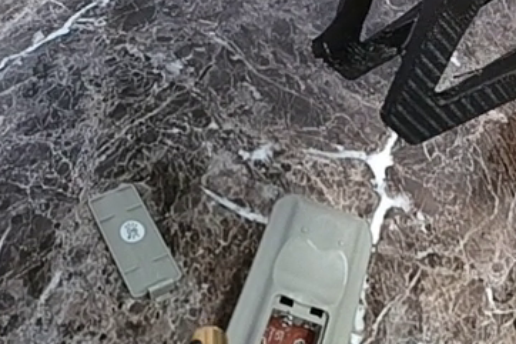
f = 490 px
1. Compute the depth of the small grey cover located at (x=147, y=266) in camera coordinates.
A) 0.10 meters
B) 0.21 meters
B)
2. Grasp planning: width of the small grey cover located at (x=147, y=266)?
0.02 meters
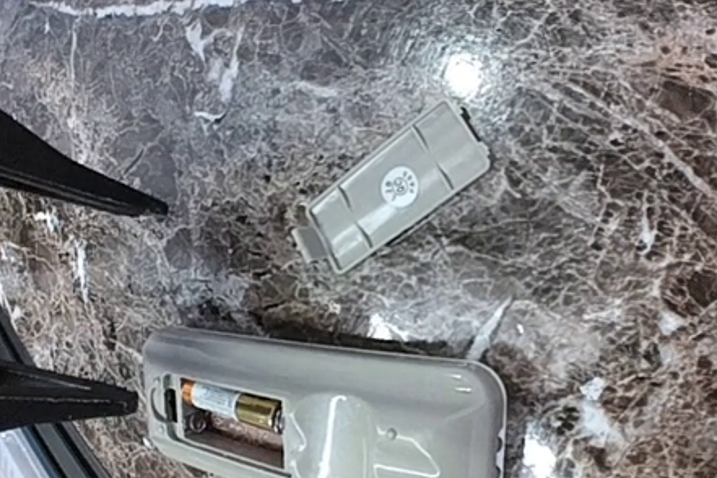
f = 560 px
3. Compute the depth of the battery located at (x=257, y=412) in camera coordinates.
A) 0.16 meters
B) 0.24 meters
A)
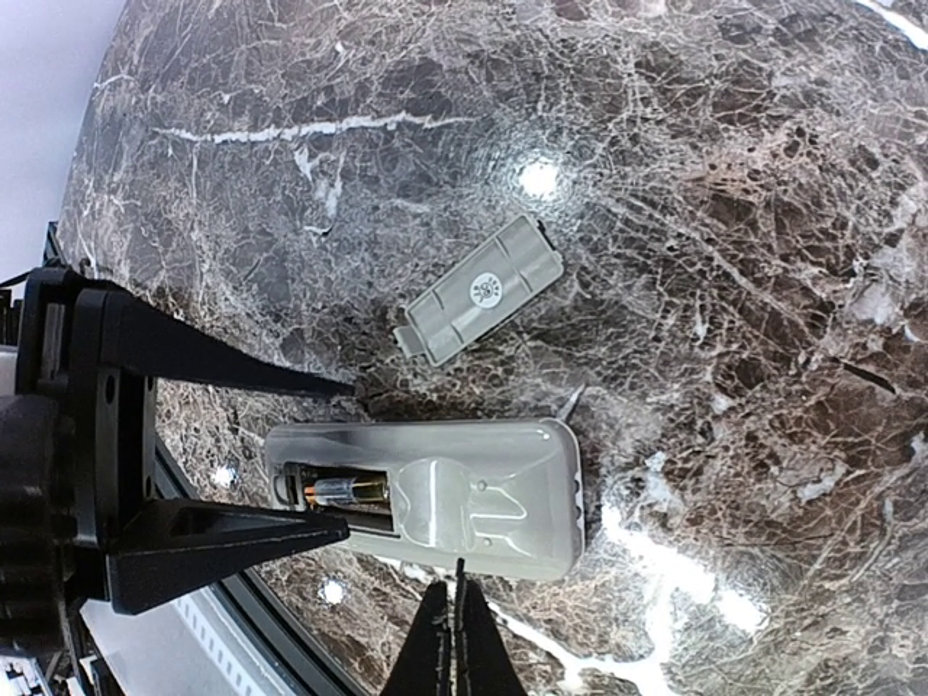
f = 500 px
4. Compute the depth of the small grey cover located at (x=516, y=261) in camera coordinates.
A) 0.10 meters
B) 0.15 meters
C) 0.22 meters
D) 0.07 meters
B)
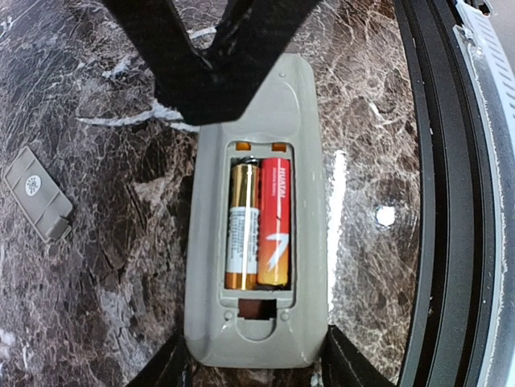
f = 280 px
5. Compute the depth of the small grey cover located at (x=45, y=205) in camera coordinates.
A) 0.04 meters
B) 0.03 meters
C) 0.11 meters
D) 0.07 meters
C)
